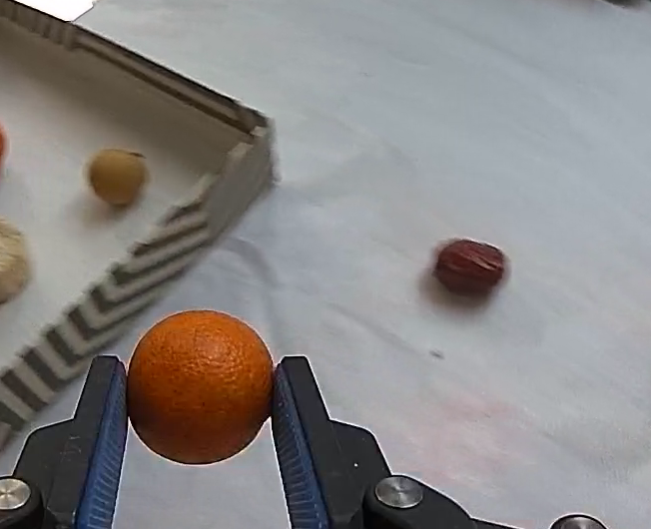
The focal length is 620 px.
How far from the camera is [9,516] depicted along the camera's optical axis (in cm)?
6.9

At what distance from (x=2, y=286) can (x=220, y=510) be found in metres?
0.121

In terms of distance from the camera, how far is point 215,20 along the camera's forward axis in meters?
0.323

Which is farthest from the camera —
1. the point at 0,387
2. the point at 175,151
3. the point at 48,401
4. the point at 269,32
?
the point at 269,32

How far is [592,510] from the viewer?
18.8 centimetres

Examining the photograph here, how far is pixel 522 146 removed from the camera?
0.888 feet

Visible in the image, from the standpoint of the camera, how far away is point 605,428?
0.203 meters

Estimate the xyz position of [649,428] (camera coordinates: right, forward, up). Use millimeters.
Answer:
(123, 202, -61)

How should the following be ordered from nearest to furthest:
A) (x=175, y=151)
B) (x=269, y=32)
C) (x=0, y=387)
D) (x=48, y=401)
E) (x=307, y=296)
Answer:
(x=0, y=387) → (x=48, y=401) → (x=307, y=296) → (x=175, y=151) → (x=269, y=32)

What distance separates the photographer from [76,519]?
74 millimetres

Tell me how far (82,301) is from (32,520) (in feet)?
0.413

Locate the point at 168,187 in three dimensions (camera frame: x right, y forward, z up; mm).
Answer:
(-67, 255, 33)

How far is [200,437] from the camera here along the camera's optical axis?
0.375 ft

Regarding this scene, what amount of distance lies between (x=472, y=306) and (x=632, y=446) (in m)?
0.083

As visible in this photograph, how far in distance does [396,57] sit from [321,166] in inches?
3.28

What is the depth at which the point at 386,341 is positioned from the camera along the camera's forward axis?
0.221 m

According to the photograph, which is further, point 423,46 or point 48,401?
point 423,46

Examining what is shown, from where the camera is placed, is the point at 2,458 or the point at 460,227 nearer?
the point at 2,458

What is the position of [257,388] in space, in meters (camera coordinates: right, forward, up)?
(-0.013, 0.119, -0.024)

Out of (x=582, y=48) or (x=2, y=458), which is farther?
(x=582, y=48)

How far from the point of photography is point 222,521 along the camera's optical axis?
18.6 centimetres

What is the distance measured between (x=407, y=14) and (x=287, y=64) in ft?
0.264

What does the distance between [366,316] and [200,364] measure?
4.67 inches
